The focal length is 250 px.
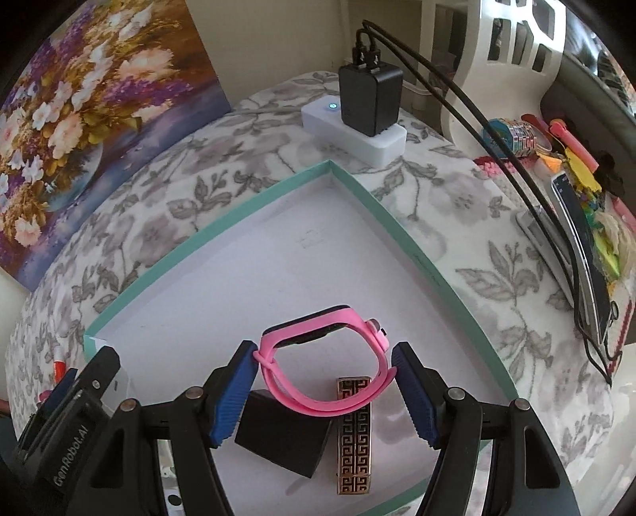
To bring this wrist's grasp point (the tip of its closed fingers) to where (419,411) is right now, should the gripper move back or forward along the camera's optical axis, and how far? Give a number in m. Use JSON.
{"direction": "back", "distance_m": 0.054}

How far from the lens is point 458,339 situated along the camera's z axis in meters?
0.15

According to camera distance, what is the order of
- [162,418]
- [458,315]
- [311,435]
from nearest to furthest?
[162,418] → [311,435] → [458,315]

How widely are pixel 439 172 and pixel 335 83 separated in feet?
0.80

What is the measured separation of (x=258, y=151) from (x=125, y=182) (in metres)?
0.24

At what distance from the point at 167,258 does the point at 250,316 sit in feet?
0.27

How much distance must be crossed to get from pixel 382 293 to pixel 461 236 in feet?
0.29

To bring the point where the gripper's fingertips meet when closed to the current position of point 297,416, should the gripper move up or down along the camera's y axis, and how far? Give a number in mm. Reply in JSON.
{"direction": "down", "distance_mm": 37}

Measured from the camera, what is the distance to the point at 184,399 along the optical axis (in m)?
0.07

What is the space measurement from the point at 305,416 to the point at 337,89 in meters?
0.39

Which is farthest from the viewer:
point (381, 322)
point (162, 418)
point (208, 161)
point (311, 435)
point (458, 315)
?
point (208, 161)

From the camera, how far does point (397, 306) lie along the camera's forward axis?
6.36 inches

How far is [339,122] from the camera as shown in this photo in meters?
0.20

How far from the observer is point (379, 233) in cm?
17.8

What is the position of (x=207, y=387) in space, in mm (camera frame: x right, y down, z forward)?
(-42, 39, 76)

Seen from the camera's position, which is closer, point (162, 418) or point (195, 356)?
point (162, 418)

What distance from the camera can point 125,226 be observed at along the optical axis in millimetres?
230

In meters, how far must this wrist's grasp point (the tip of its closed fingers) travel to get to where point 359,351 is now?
0.04

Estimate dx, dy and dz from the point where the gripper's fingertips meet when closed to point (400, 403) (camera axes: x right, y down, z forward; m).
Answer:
(0.050, 0.044, 0.008)

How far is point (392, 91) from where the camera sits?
14.9cm

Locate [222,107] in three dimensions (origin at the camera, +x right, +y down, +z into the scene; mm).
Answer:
(-149, -259, 277)

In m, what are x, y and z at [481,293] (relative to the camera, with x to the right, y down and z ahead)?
(0.122, 0.010, 0.159)

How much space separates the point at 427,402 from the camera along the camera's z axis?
0.228ft

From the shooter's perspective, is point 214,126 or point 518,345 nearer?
point 518,345

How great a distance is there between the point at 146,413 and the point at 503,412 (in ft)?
0.42

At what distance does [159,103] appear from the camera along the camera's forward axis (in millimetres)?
218

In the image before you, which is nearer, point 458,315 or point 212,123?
point 458,315
